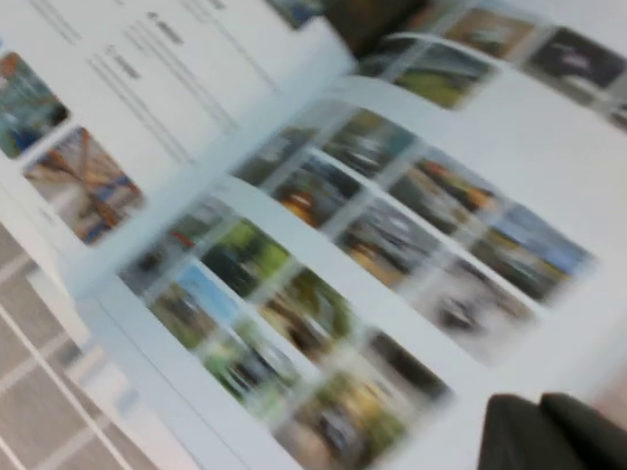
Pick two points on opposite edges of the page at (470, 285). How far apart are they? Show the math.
Real size ≈ 18.0 cm
Endpoints: (314, 104), (559, 388)
Apparent size = sqrt((559 - 314)^2 + (388 - 104)^2) = 375 px
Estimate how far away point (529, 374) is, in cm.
27.4
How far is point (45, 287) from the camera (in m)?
0.370
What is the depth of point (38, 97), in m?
0.382
